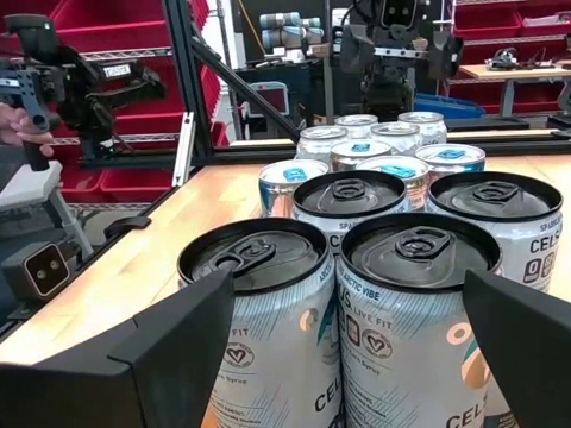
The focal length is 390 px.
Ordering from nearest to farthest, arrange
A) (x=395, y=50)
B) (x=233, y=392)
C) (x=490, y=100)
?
(x=233, y=392) < (x=395, y=50) < (x=490, y=100)

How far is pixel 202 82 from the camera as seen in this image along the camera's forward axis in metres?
0.737

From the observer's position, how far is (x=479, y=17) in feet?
9.365

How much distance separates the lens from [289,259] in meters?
0.142

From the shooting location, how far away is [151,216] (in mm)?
584

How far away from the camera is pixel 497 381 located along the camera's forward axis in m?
0.085

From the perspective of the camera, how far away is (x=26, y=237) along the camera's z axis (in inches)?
53.32

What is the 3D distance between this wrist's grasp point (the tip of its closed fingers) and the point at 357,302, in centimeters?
2.4

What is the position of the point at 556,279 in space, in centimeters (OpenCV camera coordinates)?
(26.0, 6.4, 34.8)

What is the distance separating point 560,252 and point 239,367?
0.400 metres

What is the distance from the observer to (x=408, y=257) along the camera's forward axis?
0.127 metres

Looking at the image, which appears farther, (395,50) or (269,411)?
(395,50)

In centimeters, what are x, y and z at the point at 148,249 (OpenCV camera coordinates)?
(-17.1, 4.4, 49.4)

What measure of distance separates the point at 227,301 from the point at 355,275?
1.85 inches

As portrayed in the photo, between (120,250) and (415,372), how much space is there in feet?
1.475

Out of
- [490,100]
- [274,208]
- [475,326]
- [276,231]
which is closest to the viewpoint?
[475,326]

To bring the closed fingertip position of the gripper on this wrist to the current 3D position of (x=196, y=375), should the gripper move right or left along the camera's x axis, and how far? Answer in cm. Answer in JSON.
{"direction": "left", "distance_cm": 3.7}

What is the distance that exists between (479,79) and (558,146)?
2.079 meters

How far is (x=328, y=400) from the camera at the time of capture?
15.2cm

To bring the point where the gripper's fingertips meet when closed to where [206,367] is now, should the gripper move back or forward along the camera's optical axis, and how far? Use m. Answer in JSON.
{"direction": "back", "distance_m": 0.021}

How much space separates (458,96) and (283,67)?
1.388 metres

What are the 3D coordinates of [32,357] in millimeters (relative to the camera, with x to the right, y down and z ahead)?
(-213, 121, 337)

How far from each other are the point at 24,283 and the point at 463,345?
412mm

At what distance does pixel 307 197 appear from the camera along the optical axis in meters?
0.194

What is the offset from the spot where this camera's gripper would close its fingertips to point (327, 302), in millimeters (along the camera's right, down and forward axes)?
(-3, 13, 31)

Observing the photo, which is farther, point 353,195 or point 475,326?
point 353,195

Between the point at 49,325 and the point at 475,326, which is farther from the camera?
the point at 49,325
